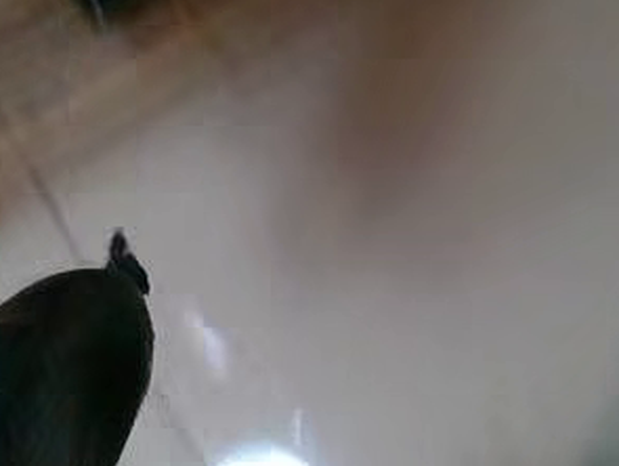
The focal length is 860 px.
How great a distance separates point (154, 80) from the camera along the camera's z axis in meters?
0.842

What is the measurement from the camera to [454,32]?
860 mm

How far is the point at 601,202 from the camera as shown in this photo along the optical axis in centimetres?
81.0

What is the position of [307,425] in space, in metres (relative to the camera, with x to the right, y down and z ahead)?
(-0.001, 0.161, 0.710)

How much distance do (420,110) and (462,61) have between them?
0.222 feet

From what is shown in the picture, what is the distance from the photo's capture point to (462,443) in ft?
2.274

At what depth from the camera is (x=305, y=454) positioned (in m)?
0.699

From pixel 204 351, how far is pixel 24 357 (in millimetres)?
685

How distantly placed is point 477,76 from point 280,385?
36.8 centimetres

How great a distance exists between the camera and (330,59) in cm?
86.3

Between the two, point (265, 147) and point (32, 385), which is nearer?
point (32, 385)

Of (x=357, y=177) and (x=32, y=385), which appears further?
(x=357, y=177)

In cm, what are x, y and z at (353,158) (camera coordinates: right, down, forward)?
(4.4, -7.3, 83.4)

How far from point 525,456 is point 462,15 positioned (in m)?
0.444

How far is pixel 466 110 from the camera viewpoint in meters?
0.841

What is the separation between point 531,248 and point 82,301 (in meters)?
0.749

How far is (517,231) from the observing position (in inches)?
31.64

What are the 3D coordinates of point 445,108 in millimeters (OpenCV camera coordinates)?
(137, -125, 843)

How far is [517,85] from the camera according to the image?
0.843m

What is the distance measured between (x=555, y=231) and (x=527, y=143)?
9.3cm
